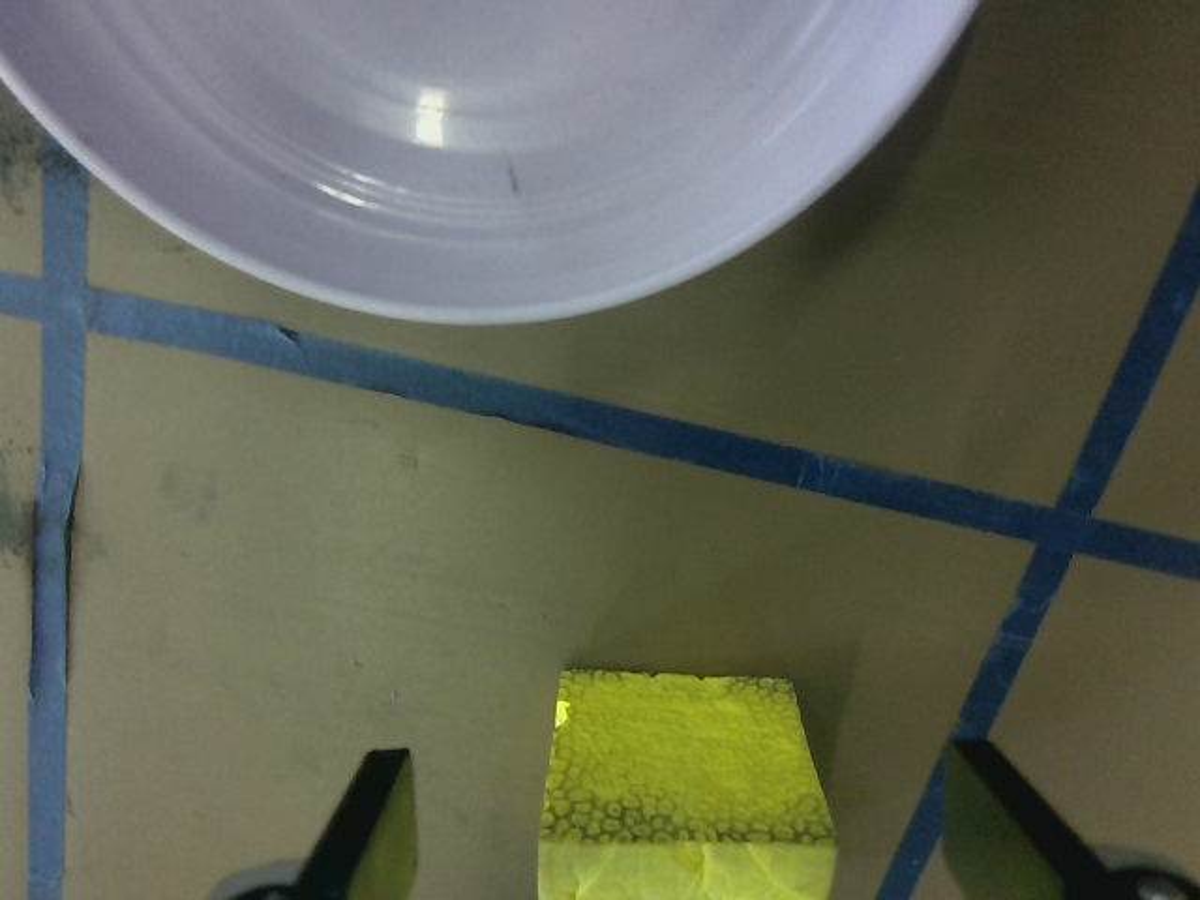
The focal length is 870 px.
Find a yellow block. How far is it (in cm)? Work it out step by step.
Location: (685, 795)
Edge pixels: (548, 785), (818, 785)
Span in the image = 818 - 548 = 270 px
Real span: about 5.8 cm
Distance from the camera = focal length * real span / span in the image = 870 * 5.8 / 270 = 18.7 cm
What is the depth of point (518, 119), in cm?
17.8
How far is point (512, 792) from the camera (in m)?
0.238
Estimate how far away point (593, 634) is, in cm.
22.1
